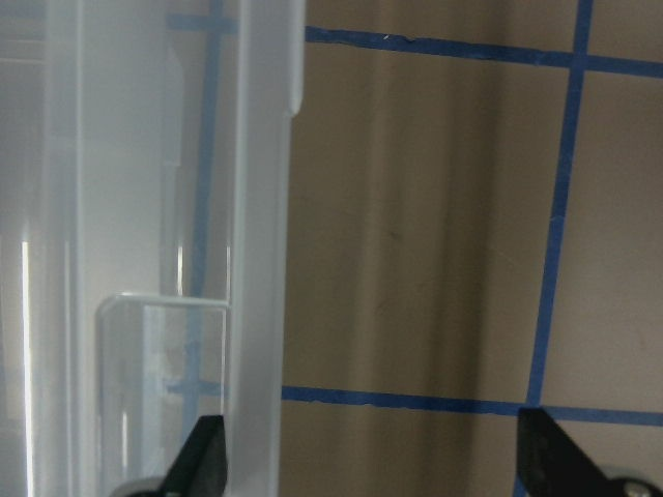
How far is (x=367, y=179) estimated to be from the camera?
0.316 meters

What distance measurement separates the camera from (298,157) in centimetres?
31.3

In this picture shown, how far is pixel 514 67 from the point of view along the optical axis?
1.014 ft

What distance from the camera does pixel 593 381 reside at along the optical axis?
337 millimetres

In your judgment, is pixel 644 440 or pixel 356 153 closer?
pixel 356 153

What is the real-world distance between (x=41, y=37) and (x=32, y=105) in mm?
42

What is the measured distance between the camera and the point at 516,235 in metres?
0.323

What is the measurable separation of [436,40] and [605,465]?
32.0 centimetres

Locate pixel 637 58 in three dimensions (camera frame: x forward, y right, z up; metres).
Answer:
(0.310, 0.198, 0.125)

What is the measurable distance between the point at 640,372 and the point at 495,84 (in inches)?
8.86

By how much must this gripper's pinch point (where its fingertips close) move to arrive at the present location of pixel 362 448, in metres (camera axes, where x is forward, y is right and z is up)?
(0.179, 0.008, -0.082)

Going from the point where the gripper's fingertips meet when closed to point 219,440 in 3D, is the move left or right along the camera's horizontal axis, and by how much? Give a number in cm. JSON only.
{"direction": "left", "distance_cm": 4.5}

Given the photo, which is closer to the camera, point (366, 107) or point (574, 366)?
point (366, 107)

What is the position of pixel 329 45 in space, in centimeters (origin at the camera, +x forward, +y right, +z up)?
(30.4, -0.2, 13.0)

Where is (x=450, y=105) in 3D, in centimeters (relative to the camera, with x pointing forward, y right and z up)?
(31.1, 7.6, 9.4)

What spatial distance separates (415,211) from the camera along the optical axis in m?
0.319

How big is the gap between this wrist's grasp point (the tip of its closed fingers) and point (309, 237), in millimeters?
175

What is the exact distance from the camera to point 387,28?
0.998ft

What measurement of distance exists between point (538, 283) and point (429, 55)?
168 millimetres

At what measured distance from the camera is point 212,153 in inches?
12.21

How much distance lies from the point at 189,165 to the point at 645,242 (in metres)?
0.310

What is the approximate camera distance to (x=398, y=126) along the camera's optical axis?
0.312 metres

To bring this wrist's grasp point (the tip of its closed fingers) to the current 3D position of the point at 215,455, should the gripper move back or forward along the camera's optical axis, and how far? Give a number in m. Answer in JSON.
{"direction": "back", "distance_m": 0.027}

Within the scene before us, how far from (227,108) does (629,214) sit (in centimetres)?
27.6
